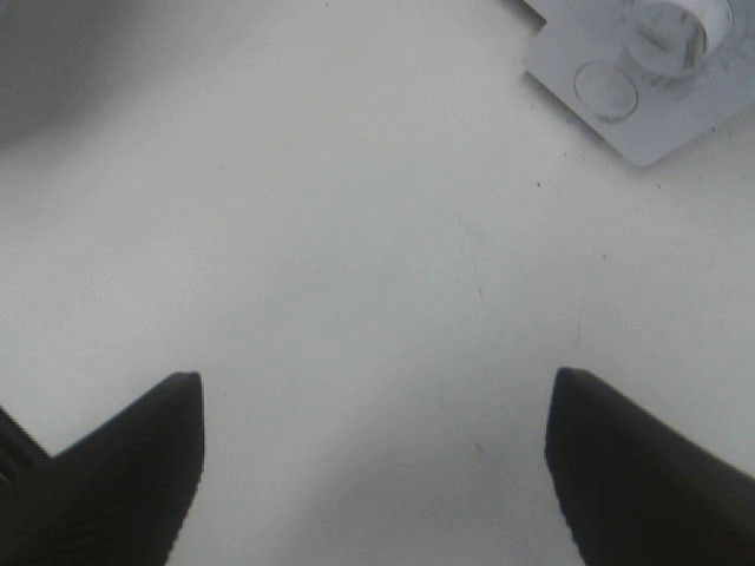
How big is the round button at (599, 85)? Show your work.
Physical span: about 3.6 cm
Edge pixels: (580, 68), (631, 113)
Span in the image = sqrt((631 - 580)^2 + (113 - 68)^2) = 68 px
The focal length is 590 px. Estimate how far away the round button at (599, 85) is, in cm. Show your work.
Distance = focal length * physical span / span in the image = 590 * 3.6 / 68 = 31.2 cm
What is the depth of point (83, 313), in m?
0.296
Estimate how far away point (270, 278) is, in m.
0.313
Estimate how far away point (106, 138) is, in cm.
31.8
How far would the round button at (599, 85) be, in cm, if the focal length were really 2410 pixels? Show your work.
Distance = focal length * physical span / span in the image = 2410 * 3.6 / 68 = 127.6 cm
